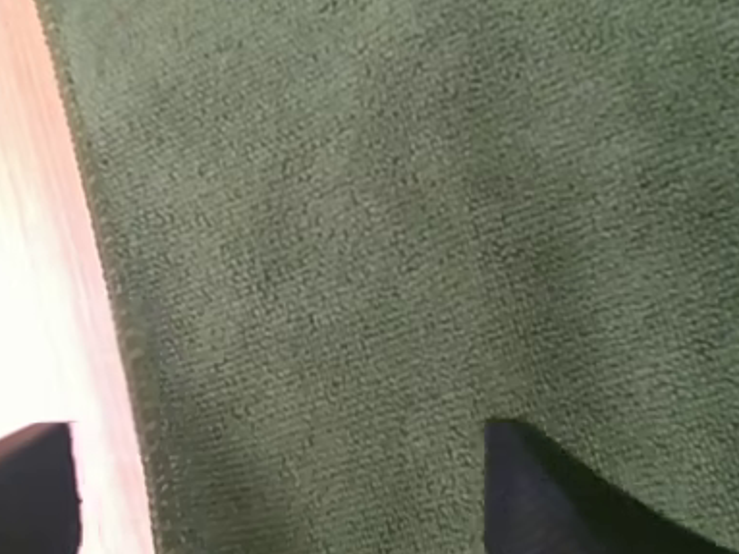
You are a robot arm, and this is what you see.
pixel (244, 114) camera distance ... 7.3 inches.
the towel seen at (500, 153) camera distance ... 6.7 inches.
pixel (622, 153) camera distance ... 6.4 inches.
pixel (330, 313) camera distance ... 6.9 inches.
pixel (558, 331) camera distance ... 6.5 inches.
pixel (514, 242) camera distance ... 6.6 inches.
